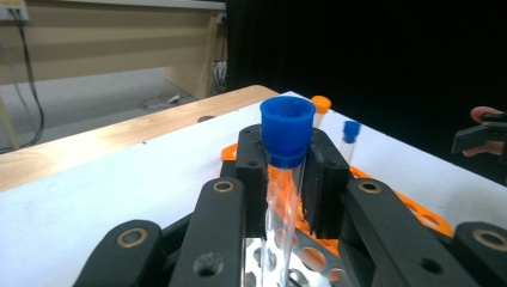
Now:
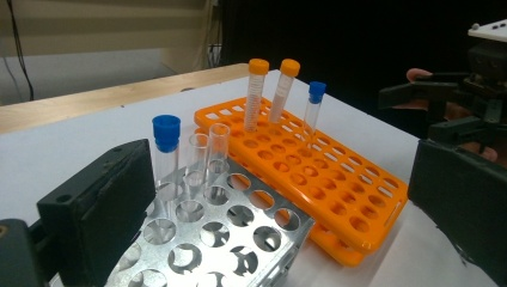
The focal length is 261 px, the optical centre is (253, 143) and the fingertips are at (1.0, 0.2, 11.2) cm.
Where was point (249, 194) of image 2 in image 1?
[299, 252]
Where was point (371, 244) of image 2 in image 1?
out of view
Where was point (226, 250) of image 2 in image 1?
out of view
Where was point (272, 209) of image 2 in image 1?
[325, 271]
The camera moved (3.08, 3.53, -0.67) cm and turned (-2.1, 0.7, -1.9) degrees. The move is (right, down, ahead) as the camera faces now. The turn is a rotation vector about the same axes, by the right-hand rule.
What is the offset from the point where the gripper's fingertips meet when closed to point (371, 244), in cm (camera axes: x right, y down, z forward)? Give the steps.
Match in image 1: out of view, so can't triangulate
Depth ≈ 21.1 cm
Right of the camera = (x - centre x) · depth / focal length = (371 - 253) · 21.1 / 261 = 9.5 cm
Down from the camera = (y - centre y) · depth / focal length = (244 - 143) · 21.1 / 261 = 8.2 cm
From the fingertips = (right, down, depth) - fingertips = (9.5, 8.2, 21.1) - (1.0, 0.2, 11.2) = (8.5, 8.0, 9.9) cm
Between the fingers? no
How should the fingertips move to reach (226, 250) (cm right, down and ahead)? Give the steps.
Match in image 1: out of view, so can't triangulate
Depth ≈ 15.4 cm
Right of the camera = (x - centre x) · depth / focal length = (226 - 253) · 15.4 / 261 = -1.6 cm
Down from the camera = (y - centre y) · depth / focal length = (250 - 143) · 15.4 / 261 = 6.3 cm
From the fingertips = (right, down, depth) - fingertips = (-1.6, 6.3, 15.4) - (1.0, 0.2, 11.2) = (-2.6, 6.1, 4.2) cm
Between the fingers? no
